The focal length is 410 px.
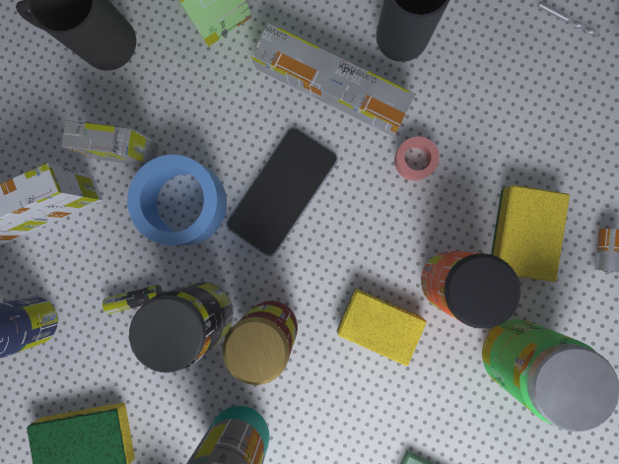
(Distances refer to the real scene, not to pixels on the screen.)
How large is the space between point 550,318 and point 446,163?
22.9 centimetres

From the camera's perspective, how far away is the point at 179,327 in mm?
401

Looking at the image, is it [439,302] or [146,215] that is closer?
[439,302]

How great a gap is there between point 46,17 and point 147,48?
0.365 ft

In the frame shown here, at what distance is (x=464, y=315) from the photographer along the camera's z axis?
404mm

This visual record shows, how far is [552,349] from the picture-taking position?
15.45 inches

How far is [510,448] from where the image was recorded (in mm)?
506

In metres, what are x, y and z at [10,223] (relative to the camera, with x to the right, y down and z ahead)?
(-0.345, -0.010, 0.475)

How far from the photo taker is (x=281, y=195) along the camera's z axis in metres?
0.52

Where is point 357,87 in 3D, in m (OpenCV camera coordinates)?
(0.056, -0.170, 0.484)

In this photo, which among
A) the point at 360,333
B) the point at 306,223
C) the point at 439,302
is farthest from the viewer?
the point at 306,223

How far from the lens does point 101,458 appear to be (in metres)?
0.50

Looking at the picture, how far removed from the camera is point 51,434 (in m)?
0.50

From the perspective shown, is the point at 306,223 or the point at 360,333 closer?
the point at 360,333

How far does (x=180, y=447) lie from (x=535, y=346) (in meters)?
0.43

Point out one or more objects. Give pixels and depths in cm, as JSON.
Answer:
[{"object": "sponge", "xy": [530, 231], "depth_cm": 48.2}, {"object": "battery", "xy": [609, 250], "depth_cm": 48.3}, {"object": "box", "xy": [331, 79], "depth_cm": 48.6}]

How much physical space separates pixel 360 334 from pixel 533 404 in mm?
185

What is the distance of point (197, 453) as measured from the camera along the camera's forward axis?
1.355 ft
